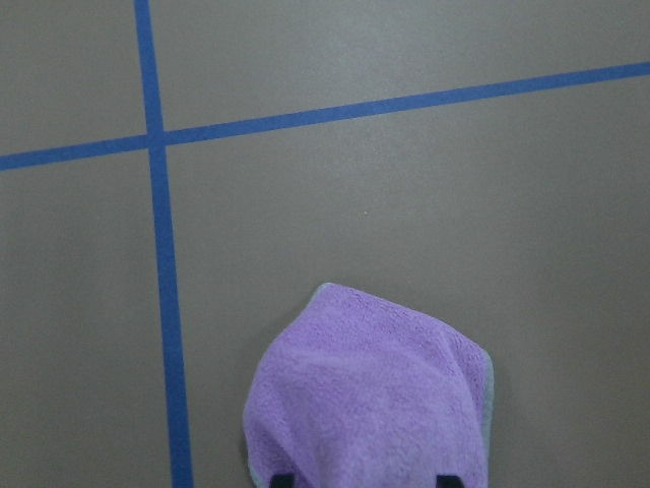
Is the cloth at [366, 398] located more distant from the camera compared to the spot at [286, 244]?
no
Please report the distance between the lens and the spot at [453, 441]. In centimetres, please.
19.1 centimetres
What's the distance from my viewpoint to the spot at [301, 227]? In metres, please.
0.272 metres
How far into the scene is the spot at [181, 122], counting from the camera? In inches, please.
11.5 inches
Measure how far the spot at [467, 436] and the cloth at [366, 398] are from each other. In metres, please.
0.046 metres
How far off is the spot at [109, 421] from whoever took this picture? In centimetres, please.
23.5 centimetres
